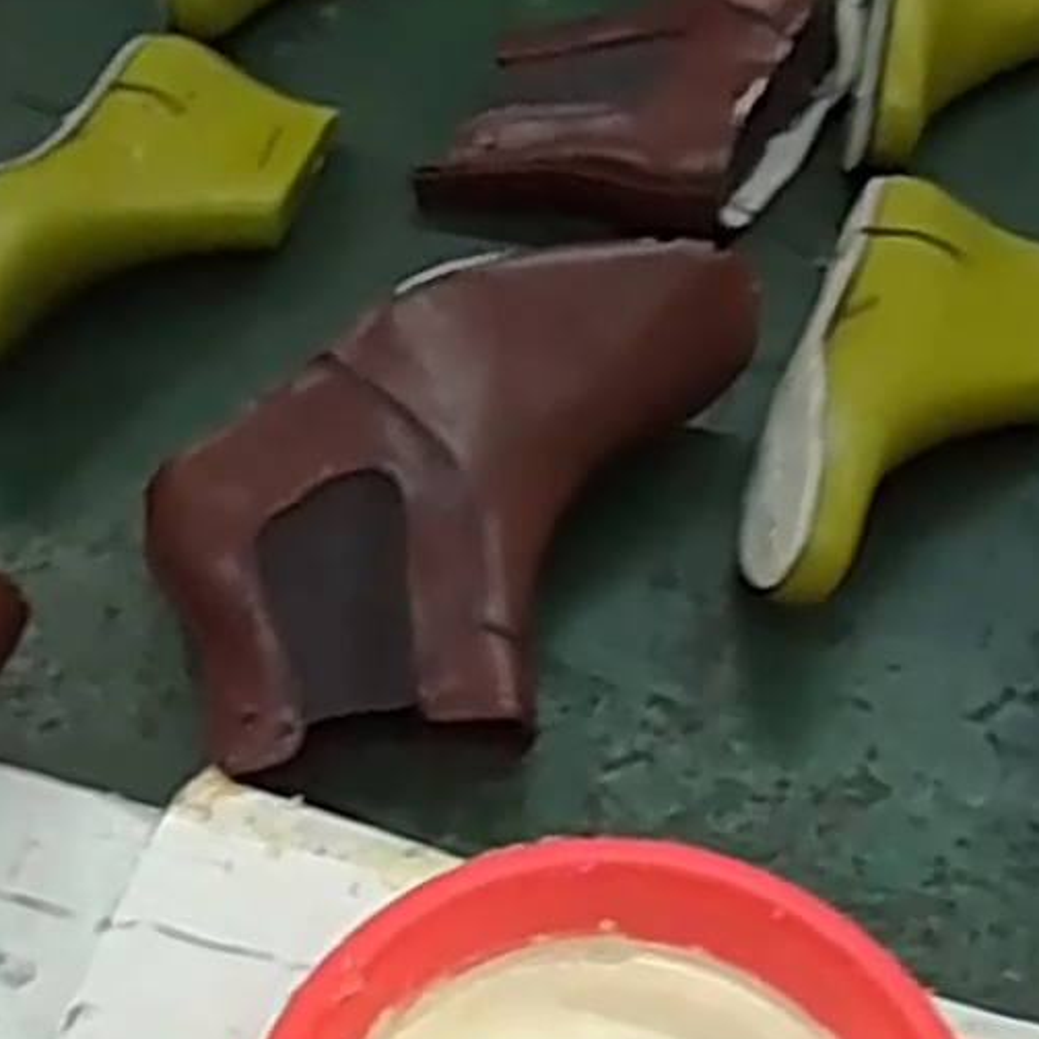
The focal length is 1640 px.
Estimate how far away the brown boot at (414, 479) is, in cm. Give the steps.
Endpoints: (212, 759), (747, 269)
Real size ≈ 27.3 cm
Size in the image = √((747 − 212)² + (759 − 269)²) = 725 px
Distance = focal length × real size ÷ size in the image = 1640 × 27.3 ÷ 725 = 61.8 cm
